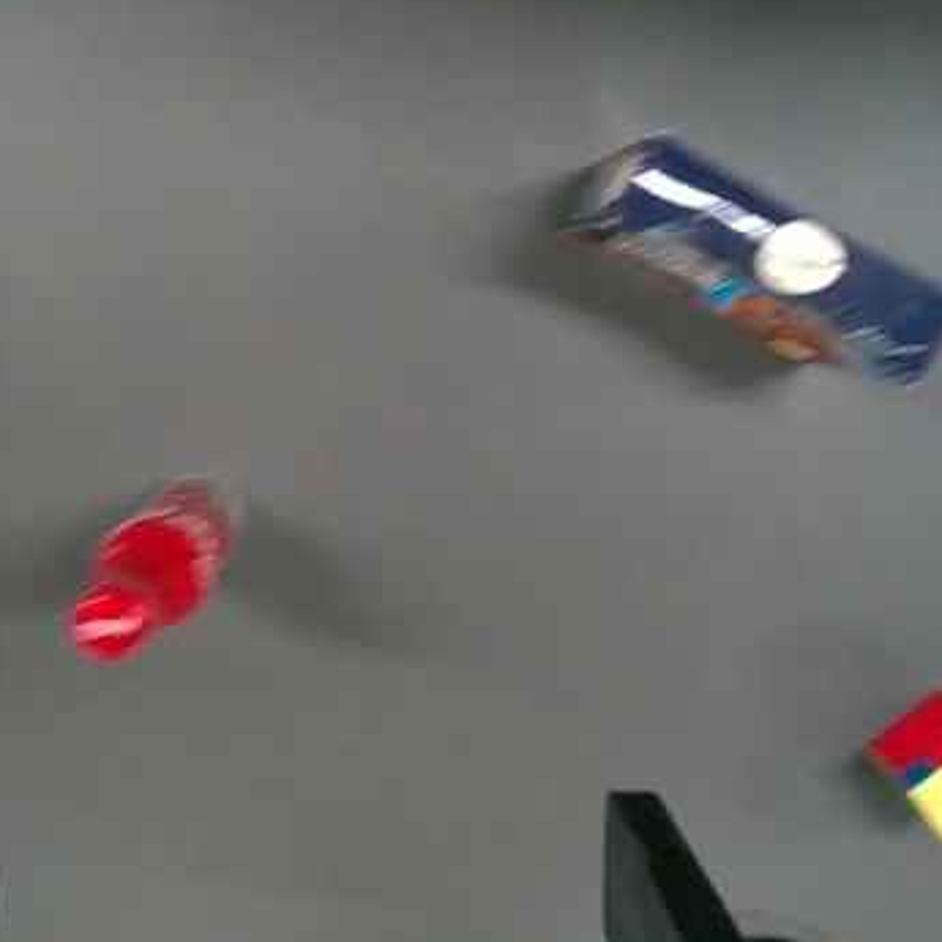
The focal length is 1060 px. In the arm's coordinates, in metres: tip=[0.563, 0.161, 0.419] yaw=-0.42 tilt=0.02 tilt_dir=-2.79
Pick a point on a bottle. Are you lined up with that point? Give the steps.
Bottle: at (154, 574)
Going straight down, the gripper lands at: (348, 437)
Offset right in the image ≈ -0.081 m
Offset up in the image ≈ -0.041 m
Image right, in the arm's axes = (cos(yaw), sin(yaw)) = (cos(-0.42), sin(-0.42)) = (0.913, -0.408)
Image up, in the arm's axes = (-sin(yaw), cos(yaw)) = (0.408, 0.913)
Move = offset right * image right + offset up * image up = -0.081 * (0.913, -0.408) + (-0.041) * (0.408, 0.913) = (-0.091, -0.004) m
Goal = tip + move = (0.563, 0.161) + (-0.091, -0.004) = (0.472, 0.157) m
Distance to move = sqrt((-0.091)^2 + (-0.004)^2) = 0.091 m
Lined up (within 0.02 m)? 0.091 >= 0.02, so no
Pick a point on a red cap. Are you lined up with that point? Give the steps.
Red cap: at (116, 615)
Going straight down, the gripper lands at: (348, 437)
Offset right in the image ≈ -0.089 m
Offset up in the image ≈ -0.046 m
Image right, in the arm's axes = (cos(yaw), sin(yaw)) = (cos(-0.42), sin(-0.42)) = (0.913, -0.408)
Image up, in the arm's axes = (-sin(yaw), cos(yaw)) = (0.408, 0.913)
Move = offset right * image right + offset up * image up = -0.089 * (0.913, -0.408) + (-0.046) * (0.408, 0.913) = (-0.100, -0.006) m
Goal = tip + move = (0.563, 0.161) + (-0.100, -0.006) = (0.463, 0.155) m
Distance to move = sqrt((-0.100)^2 + (-0.006)^2) = 0.100 m
Lined up (within 0.02 m)? 0.100 >= 0.02, so no
